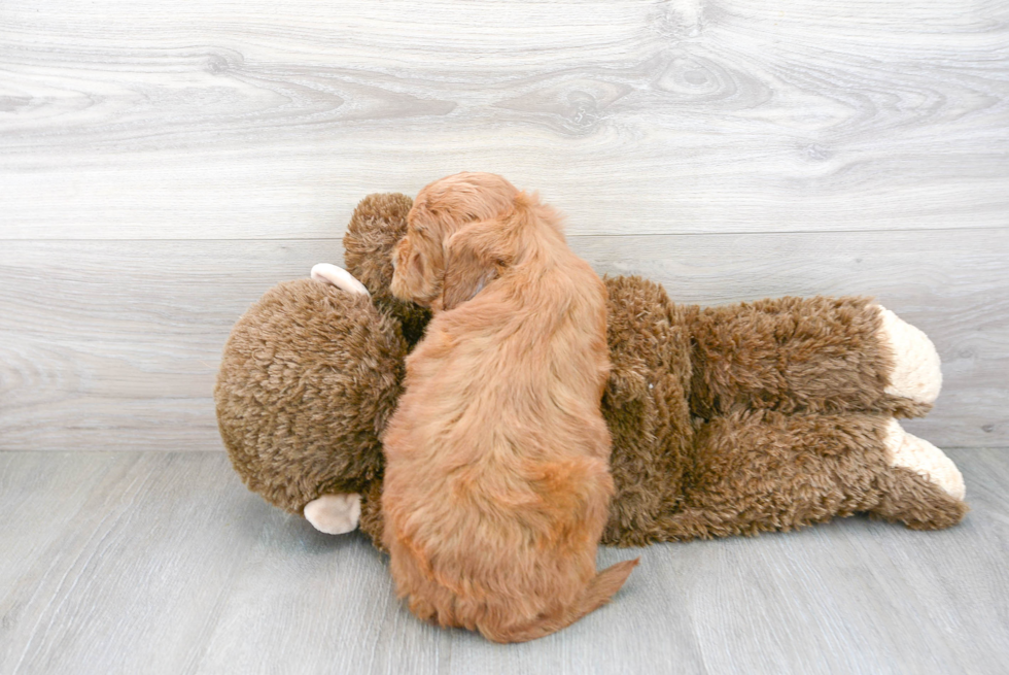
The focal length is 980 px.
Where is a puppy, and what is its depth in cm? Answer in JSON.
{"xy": [497, 416], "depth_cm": 67.5}
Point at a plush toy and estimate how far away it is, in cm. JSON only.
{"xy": [662, 405], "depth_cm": 78.5}
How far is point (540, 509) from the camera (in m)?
0.669
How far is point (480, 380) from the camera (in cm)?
68.1
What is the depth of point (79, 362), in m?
0.946
